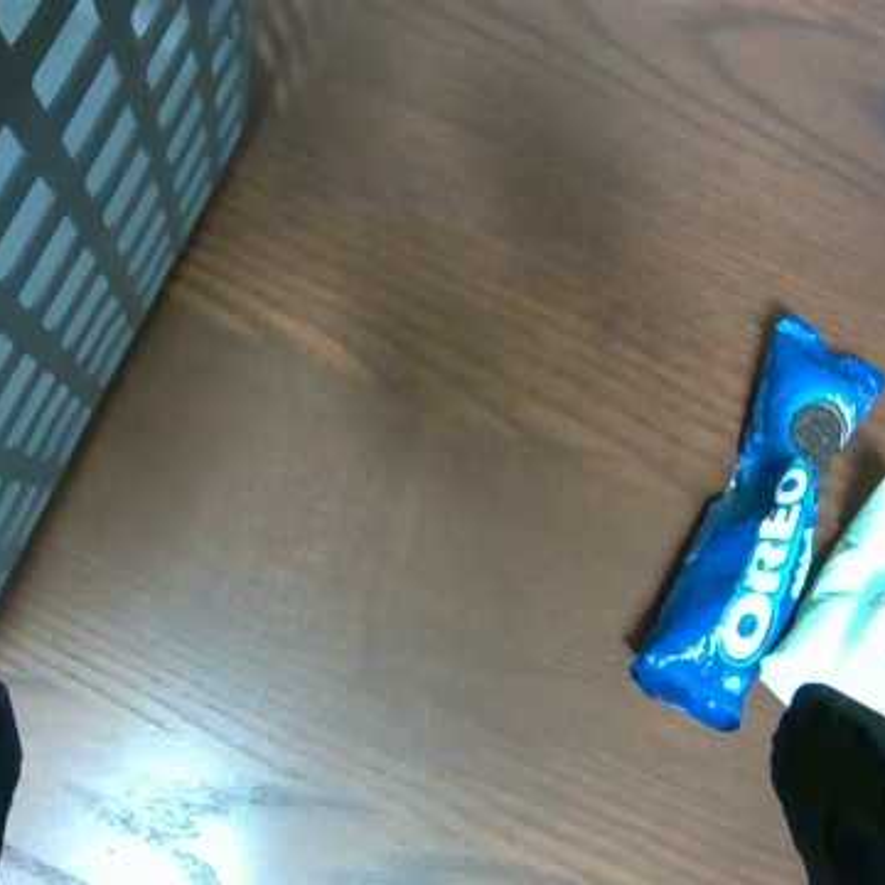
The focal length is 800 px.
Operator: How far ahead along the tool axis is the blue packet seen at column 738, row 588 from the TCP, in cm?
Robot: 20.8 centimeters
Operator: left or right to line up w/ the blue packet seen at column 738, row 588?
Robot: right
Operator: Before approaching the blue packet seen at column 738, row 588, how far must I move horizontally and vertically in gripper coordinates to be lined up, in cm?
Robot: 14.9 centimeters to the right; 13.4 centimeters down
